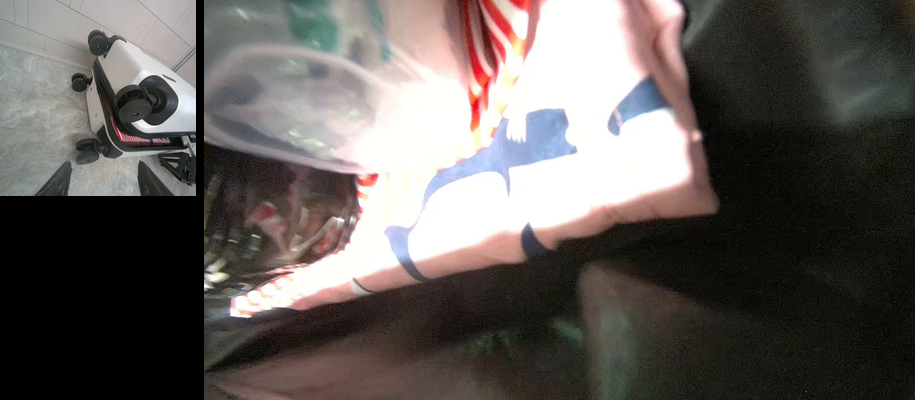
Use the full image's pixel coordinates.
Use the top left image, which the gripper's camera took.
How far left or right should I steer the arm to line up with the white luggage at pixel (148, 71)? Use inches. right by 3.3 inches
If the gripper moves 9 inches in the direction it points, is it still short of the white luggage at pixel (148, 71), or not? no
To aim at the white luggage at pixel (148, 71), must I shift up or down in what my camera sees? up
